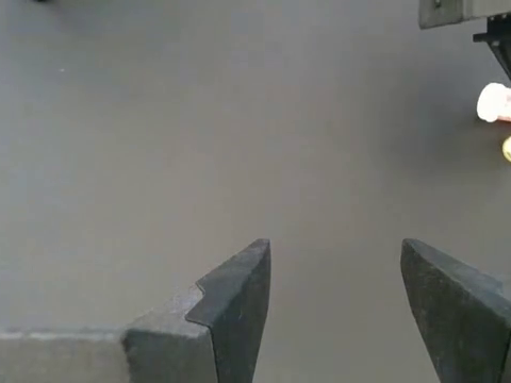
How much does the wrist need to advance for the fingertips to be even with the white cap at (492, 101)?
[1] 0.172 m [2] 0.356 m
1
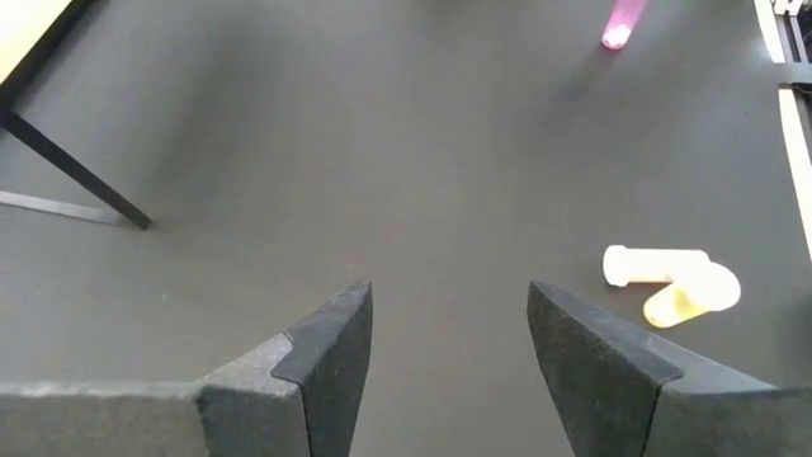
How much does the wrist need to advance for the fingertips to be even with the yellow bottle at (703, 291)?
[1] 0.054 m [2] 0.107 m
2
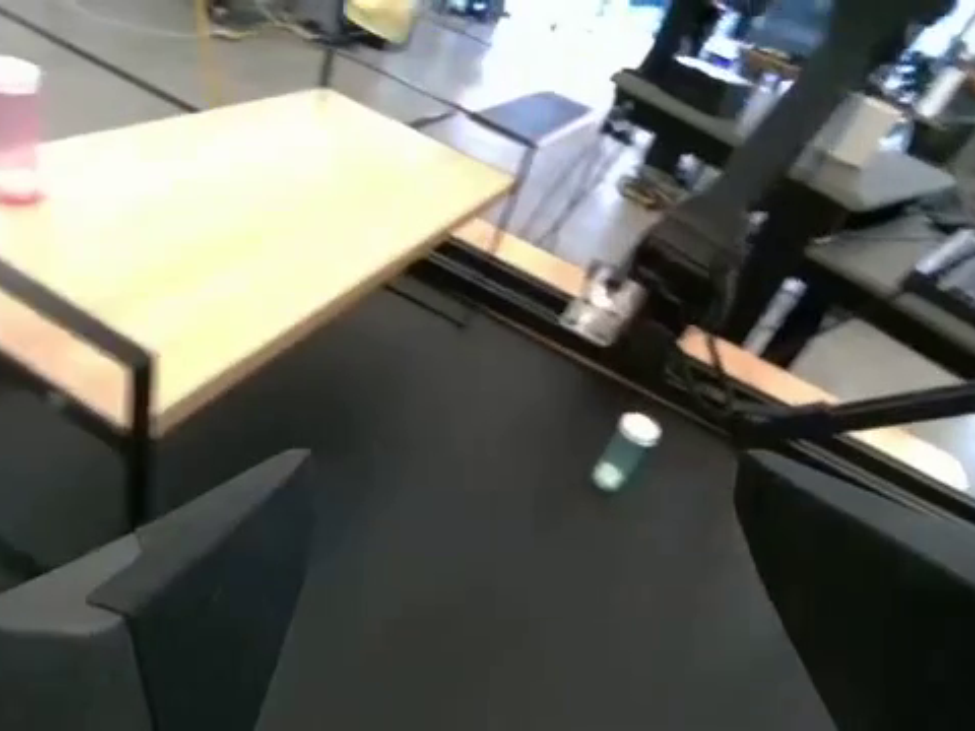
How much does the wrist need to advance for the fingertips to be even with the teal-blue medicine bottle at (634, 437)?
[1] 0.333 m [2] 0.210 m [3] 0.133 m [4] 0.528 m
1
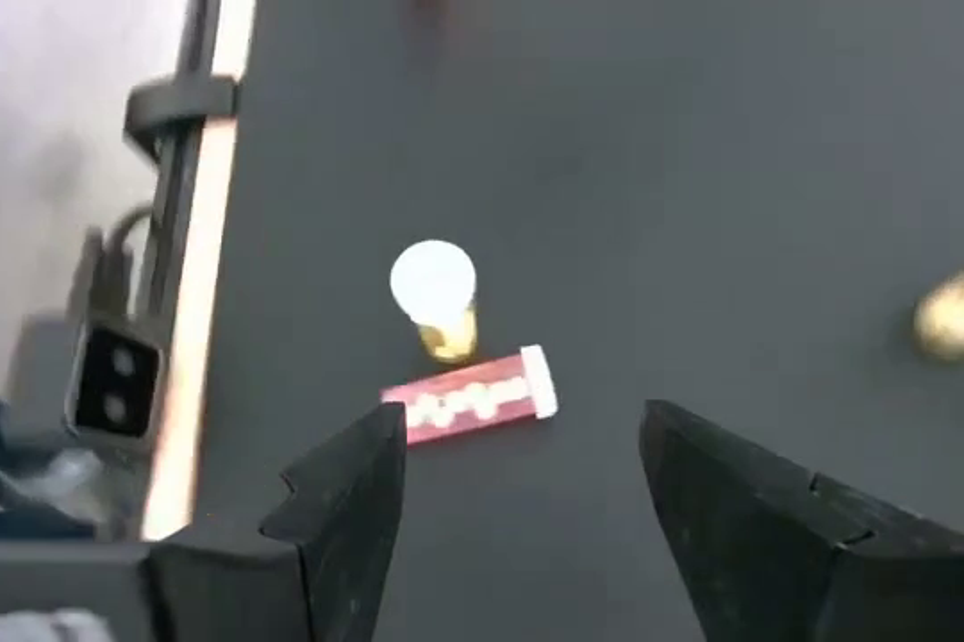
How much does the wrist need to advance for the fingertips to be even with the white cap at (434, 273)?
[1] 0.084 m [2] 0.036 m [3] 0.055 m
1
